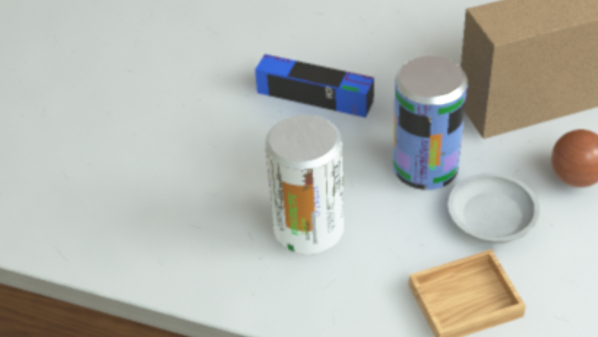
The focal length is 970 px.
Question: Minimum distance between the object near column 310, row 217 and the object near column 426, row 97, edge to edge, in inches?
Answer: 3

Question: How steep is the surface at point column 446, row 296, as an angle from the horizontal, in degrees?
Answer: 0

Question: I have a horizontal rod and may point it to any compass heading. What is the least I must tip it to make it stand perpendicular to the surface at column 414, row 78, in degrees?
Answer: 90

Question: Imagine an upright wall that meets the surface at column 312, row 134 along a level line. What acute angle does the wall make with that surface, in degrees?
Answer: 90

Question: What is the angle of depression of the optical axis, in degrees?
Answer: 46

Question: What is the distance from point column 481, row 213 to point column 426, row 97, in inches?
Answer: 5

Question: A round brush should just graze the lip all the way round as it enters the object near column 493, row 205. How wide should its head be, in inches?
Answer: 3

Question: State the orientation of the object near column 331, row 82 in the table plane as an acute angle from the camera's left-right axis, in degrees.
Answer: 21

